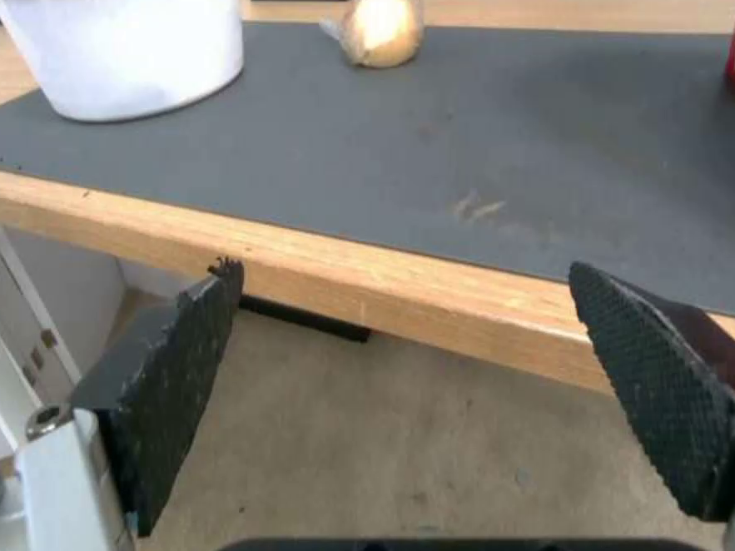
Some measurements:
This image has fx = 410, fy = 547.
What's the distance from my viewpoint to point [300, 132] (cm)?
It's roughly 34.2 centimeters from the lens.
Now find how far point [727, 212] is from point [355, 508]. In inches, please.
Roughly 34.1 inches in a straight line.
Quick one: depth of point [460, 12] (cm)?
Point [460, 12] sits about 58.5 centimeters away.
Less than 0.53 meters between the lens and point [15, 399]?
No.
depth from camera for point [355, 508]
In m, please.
Looks like 0.944 meters.
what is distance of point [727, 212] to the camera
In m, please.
Somewhere near 0.233 meters.
